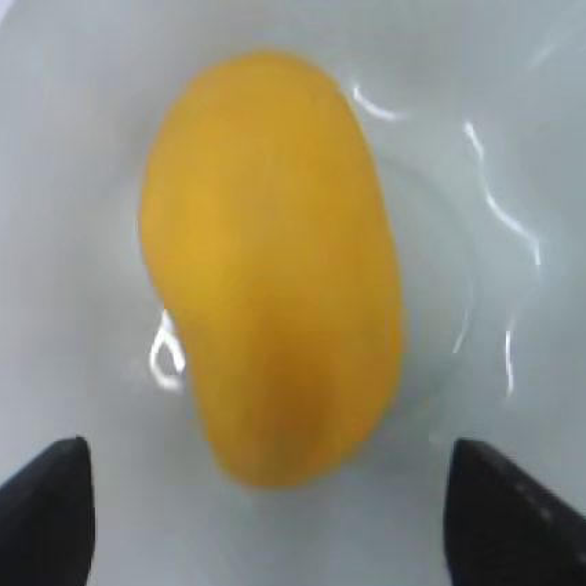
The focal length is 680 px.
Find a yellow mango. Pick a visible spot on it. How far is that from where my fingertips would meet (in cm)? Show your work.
Where the fingertips would meet: pixel (265, 485), depth ~ 12.0 cm
Yellow mango: pixel (266, 240), depth ~ 14.4 cm
Forward = object depth - fingertip depth = 14.4 - 12.0 = 2.4 cm
Right of the fingertips ~ 0.1 cm
Down from the fingertips ~ -4.6 cm
Distance = sqrt(forward**2 + right**2 + down**2) = sqrt(2.4**2 + 0.1**2 + (-4.6)**2) = 5.2 cm
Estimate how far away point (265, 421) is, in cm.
15.1
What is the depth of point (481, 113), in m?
0.18
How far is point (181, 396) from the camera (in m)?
0.20
